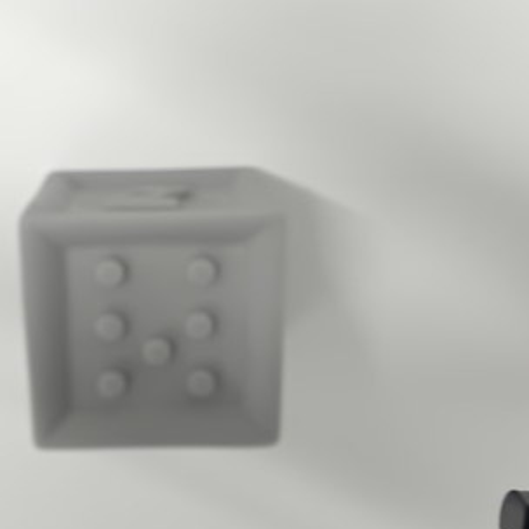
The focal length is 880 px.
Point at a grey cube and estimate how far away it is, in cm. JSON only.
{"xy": [150, 267], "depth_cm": 18.6}
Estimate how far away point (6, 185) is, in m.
0.232
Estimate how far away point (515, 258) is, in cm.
23.7
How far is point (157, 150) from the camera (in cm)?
22.9
